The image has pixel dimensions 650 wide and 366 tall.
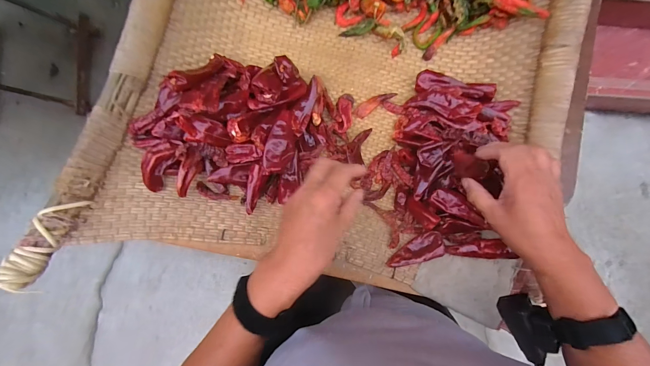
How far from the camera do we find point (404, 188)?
1.397 ft

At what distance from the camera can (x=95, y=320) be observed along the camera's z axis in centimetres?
105.4

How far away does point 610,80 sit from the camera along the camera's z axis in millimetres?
1169

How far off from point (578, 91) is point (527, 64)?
158 mm

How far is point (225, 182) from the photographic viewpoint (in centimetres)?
38.7

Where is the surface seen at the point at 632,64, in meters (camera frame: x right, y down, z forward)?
(1.267, -0.486, 1.140)

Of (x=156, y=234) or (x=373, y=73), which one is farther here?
(x=373, y=73)

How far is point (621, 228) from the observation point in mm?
1270

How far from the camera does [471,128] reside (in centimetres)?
39.4

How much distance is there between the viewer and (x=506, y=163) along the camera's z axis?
301 mm

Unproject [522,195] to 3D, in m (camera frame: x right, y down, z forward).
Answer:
(0.208, 0.013, 0.291)

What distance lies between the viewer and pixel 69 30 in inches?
49.06

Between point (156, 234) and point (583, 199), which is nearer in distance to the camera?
point (156, 234)

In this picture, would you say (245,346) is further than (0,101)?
No

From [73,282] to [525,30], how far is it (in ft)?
5.10

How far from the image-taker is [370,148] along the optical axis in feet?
1.46

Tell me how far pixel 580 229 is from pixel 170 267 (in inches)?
70.30

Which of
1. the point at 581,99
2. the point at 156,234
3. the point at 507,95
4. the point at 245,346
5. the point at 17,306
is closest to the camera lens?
the point at 245,346

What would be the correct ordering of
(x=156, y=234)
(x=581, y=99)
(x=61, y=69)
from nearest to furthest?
(x=156, y=234), (x=581, y=99), (x=61, y=69)

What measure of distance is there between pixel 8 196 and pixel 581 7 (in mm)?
1755

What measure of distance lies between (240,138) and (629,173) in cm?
177.8

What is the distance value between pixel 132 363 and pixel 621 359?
1338 millimetres

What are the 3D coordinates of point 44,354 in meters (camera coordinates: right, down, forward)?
(-1.048, 0.641, 1.035)
